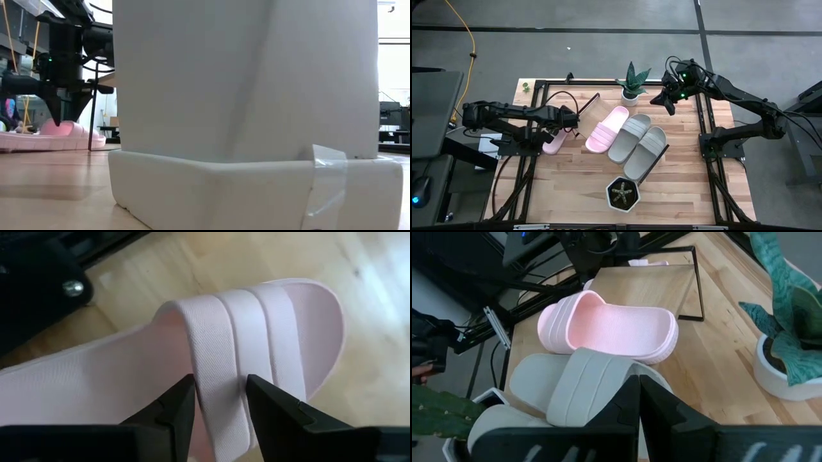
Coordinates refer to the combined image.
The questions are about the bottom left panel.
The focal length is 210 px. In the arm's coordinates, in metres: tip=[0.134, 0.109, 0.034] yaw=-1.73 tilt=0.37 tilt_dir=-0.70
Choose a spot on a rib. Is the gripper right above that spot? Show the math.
Rib: at (218, 379)
Where the gripper would land: (225, 384)
Error right in the picture ~ -0.006 m
Error up in the picture ~ 0.004 m
Picture right, in the arm's axes = (cos(yaw), sin(yaw)) = (cos(-1.73), sin(-1.73)) = (-0.159, -0.987)
Picture up, in the arm's axes = (-sin(yaw), cos(yaw)) = (0.987, -0.159)
Move = error right * picture right + error up * picture up = -0.006 * (-0.159, -0.987) + 0.004 * (0.987, -0.159) = (0.005, 0.005) m
New position = tip + move = (0.134, 0.109) + (0.005, 0.005) = (0.139, 0.114) m
Length of the move = sqrt(0.005**2 + 0.005**2) = 0.007 m
Lined up (within 0.02 m)? 0.007 < 0.02, so yes
